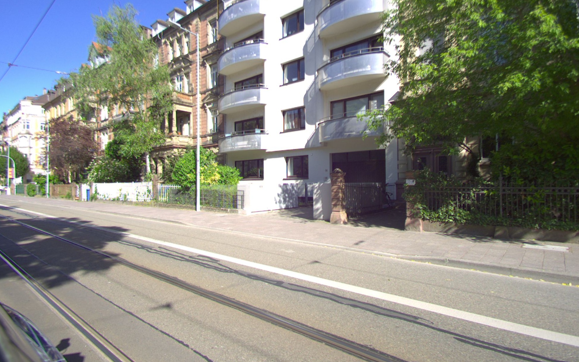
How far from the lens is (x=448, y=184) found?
32.6 feet

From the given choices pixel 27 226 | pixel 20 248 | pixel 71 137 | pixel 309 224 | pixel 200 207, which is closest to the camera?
pixel 20 248

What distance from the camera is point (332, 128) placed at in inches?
627

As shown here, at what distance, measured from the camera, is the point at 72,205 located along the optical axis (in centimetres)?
2323

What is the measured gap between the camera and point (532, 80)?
586cm

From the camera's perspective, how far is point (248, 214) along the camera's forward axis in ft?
44.2

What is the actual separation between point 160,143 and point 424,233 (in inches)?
850

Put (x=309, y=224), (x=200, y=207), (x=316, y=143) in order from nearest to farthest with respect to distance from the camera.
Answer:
1. (x=309, y=224)
2. (x=200, y=207)
3. (x=316, y=143)

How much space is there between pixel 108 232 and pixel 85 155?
105ft

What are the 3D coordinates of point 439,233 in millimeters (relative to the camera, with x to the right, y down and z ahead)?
(3999, 1346, 8457)

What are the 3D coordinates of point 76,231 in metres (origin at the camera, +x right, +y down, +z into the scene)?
(-6.99, 1.59, 10.10)

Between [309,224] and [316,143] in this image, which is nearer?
[309,224]

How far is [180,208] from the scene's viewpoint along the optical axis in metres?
16.8

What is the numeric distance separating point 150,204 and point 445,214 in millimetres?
16212

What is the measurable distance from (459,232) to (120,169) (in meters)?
30.3

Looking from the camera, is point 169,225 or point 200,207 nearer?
point 169,225

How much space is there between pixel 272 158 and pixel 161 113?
9.44 m

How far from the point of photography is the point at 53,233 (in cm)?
961

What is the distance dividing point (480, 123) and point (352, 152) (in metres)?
8.75

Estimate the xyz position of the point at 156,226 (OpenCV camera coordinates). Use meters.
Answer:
(-4.90, 1.63, 11.39)

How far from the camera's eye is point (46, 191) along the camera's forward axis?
108 feet

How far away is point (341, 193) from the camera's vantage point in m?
10.4

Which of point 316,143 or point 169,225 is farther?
point 316,143
